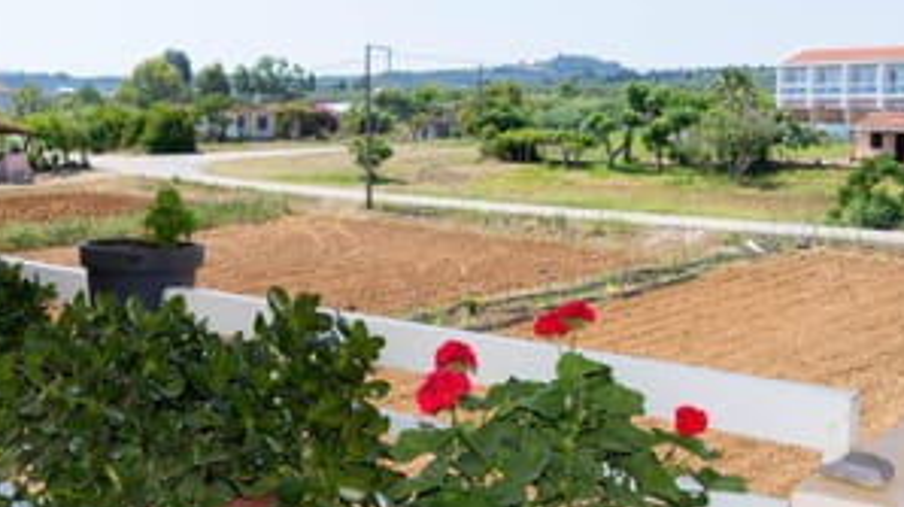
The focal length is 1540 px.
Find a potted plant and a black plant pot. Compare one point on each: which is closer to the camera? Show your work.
Potted plant: at (168, 466), depth ≈ 234.1 cm
Black plant pot: at (138, 268), depth ≈ 319.5 cm
Comparison: 234.1 < 319.5
Closer to the camera: potted plant
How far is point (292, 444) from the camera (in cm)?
238.3
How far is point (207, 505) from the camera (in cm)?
231.9
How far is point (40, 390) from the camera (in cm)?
241.9
